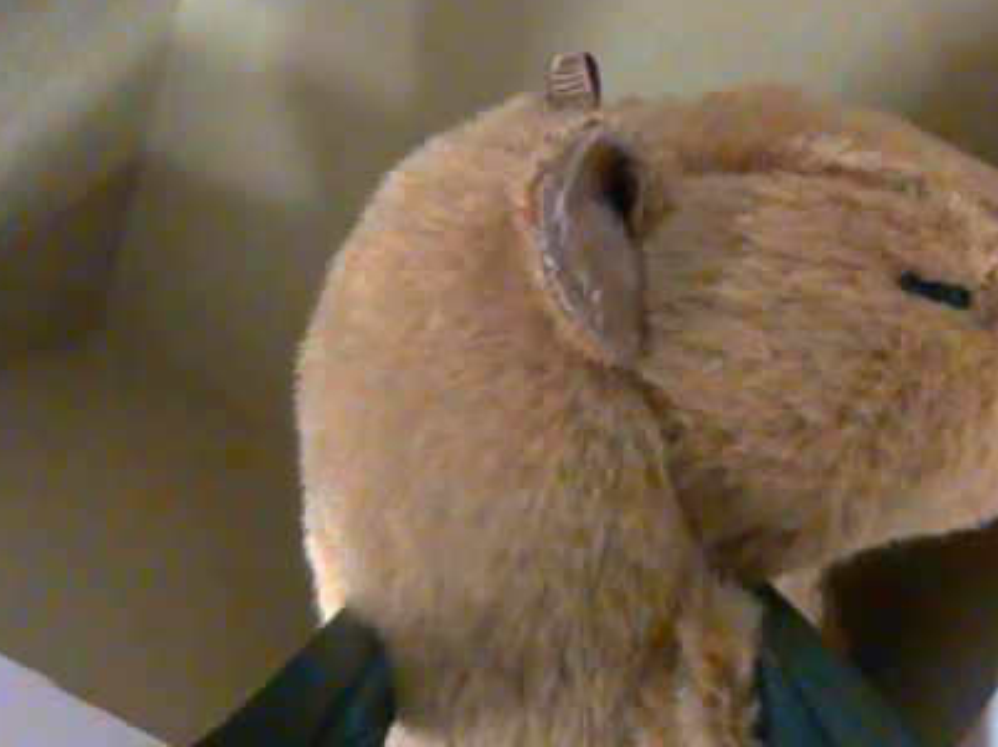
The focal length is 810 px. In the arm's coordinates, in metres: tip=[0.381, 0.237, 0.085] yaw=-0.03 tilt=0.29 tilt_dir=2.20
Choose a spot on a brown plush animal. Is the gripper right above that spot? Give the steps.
Brown plush animal: pixel (708, 425)
Spot straight below the gripper: (574, 592)
Offset right in the image ~ 0.014 m
Offset up in the image ~ 0.025 m
Image right, in the arm's axes = (cos(yaw), sin(yaw)) = (cos(-0.03), sin(-0.03)) = (1.000, -0.030)
Image up, in the arm's axes = (-sin(yaw), cos(yaw)) = (0.030, 1.000)
Move = offset right * image right + offset up * image up = 0.014 * (1.000, -0.030) + 0.025 * (0.030, 1.000) = (0.015, 0.025) m
New position = tip + move = (0.381, 0.237) + (0.015, 0.025) = (0.396, 0.262) m
Distance to move = sqrt(0.015**2 + 0.025**2) = 0.029 m
Lined up (within 0.02 m)? 0.029 >= 0.02, so no
